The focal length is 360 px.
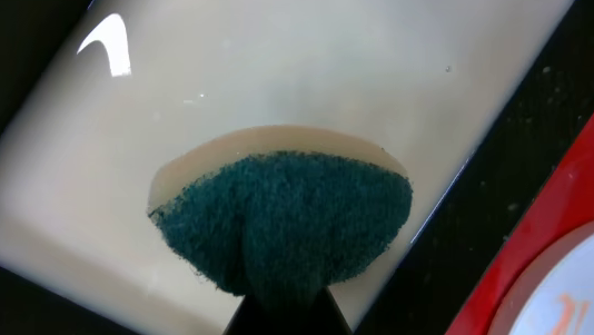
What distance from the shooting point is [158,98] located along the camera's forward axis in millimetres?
143

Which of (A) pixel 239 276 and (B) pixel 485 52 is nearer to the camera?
(A) pixel 239 276

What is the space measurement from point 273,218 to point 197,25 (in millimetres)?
97

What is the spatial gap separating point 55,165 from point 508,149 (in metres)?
0.189

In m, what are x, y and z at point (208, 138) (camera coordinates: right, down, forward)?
(-0.037, -0.012, 0.150)

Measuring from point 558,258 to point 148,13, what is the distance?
0.760 ft

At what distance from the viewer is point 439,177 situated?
17.4 centimetres

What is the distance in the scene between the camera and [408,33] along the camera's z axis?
0.530 feet

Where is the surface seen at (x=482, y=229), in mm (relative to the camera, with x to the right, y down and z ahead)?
(77, 26, 150)

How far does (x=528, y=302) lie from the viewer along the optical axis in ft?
0.631

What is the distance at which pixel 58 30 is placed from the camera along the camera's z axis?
0.126 meters

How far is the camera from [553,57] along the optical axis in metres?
0.168

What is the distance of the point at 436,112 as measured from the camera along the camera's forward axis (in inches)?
6.66

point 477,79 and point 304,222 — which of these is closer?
point 304,222

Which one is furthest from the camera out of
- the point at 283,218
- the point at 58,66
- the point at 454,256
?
the point at 454,256

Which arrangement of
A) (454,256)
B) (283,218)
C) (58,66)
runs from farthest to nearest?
(454,256) > (58,66) > (283,218)

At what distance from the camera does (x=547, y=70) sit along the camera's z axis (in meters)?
0.166

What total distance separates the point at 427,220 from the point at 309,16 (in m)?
0.109

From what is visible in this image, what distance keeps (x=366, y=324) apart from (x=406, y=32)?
13.6 centimetres

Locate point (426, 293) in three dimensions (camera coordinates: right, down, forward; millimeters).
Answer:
(55, 54, 155)

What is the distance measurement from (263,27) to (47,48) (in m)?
0.080

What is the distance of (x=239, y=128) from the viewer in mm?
152

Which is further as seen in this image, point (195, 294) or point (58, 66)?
point (195, 294)
